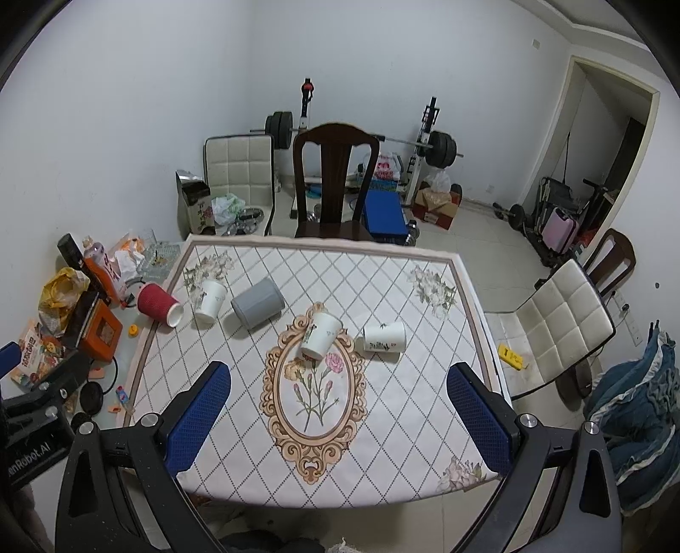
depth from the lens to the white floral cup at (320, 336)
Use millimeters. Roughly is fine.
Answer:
524 millimeters
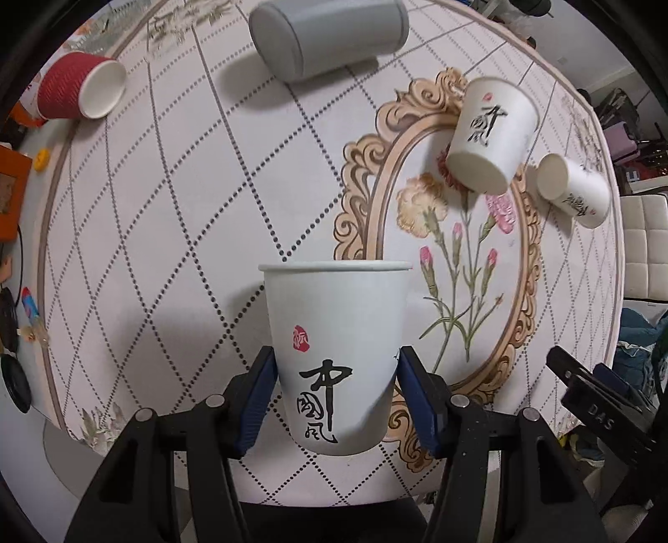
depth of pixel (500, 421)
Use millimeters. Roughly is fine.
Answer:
62 millimeters
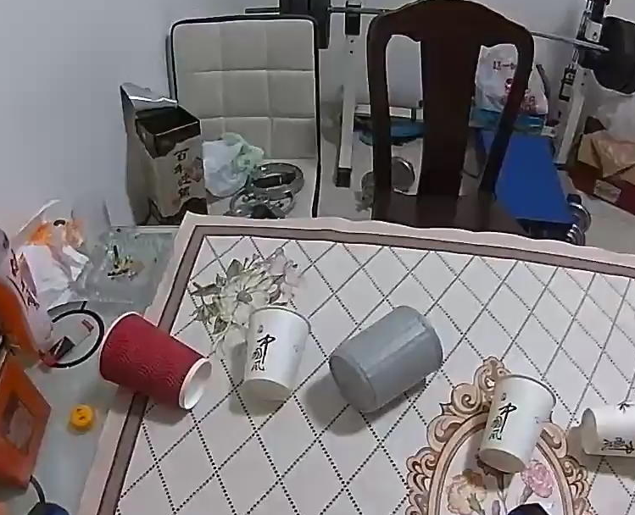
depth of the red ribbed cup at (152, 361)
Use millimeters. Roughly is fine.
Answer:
528 millimeters
